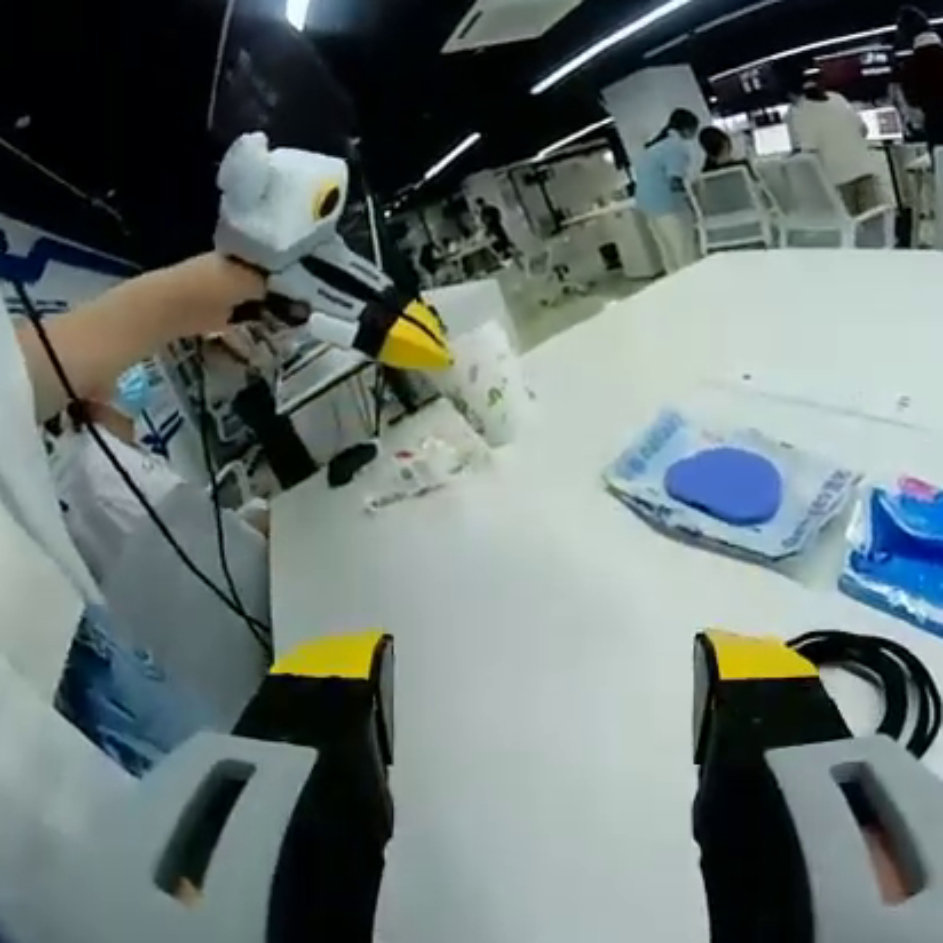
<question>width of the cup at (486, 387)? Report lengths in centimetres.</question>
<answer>roughly 5.3 centimetres</answer>
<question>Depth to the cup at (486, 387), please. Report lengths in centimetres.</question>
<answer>Approximately 32.8 centimetres.</answer>
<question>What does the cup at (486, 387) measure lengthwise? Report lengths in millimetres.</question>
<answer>Estimated 82 millimetres.</answer>
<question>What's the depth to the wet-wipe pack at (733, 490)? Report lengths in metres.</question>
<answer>0.357 metres from the camera.</answer>
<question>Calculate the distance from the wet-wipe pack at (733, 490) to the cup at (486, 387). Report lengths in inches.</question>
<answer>~8.2 inches</answer>
